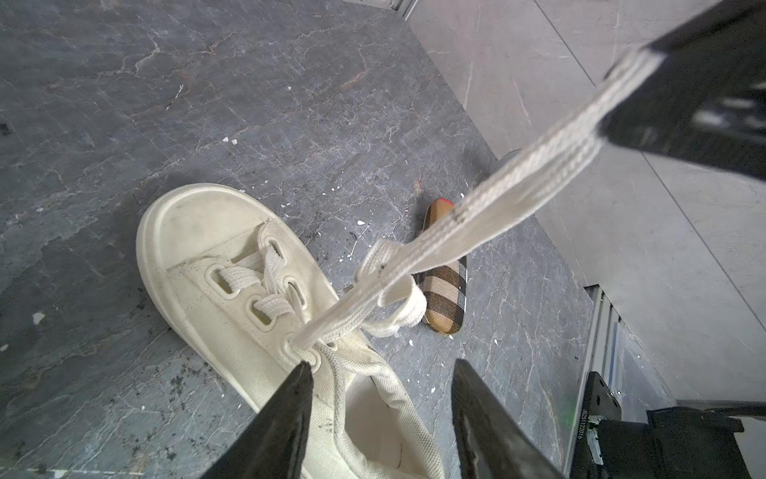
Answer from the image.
(1) Quick one: lateral offset from the jaws to the shoe at [237, 285]?
Solution: 3.4 inches left.
(2) how far forward must the claw go to be level with the shoe at [237, 285]
Solution: 2.6 inches.
